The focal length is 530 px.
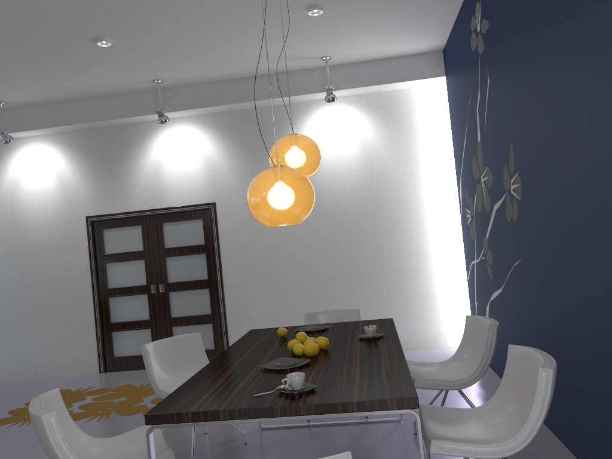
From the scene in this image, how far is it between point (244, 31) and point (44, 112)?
3.23 meters

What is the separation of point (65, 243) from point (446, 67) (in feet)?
17.3

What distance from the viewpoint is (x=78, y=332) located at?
6.96 metres

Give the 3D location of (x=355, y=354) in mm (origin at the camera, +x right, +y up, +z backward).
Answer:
(278, -694, -2952)

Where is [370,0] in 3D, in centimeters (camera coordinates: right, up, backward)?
(57, 202, -468)

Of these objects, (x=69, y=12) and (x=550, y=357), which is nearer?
(x=550, y=357)

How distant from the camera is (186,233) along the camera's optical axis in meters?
6.85

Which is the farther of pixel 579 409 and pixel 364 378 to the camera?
pixel 579 409

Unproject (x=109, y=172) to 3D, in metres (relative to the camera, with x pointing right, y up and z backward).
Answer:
(-2.57, 0.75, -6.94)

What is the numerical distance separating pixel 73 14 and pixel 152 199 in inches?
112

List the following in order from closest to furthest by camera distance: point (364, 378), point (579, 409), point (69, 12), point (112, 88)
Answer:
1. point (364, 378)
2. point (579, 409)
3. point (69, 12)
4. point (112, 88)

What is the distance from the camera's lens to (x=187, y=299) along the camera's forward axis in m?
6.83

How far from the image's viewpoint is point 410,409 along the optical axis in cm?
209

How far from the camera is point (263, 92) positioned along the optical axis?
21.1 feet

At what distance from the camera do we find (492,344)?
3.29 metres

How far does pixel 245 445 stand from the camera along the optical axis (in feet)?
12.7

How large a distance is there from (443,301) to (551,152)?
143 inches

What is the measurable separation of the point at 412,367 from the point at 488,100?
224 centimetres

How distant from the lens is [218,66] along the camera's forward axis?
5947 millimetres

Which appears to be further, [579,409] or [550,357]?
[579,409]

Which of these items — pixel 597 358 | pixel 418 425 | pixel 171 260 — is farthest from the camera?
pixel 171 260

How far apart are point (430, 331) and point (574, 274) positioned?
146 inches

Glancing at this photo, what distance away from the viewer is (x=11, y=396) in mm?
6114
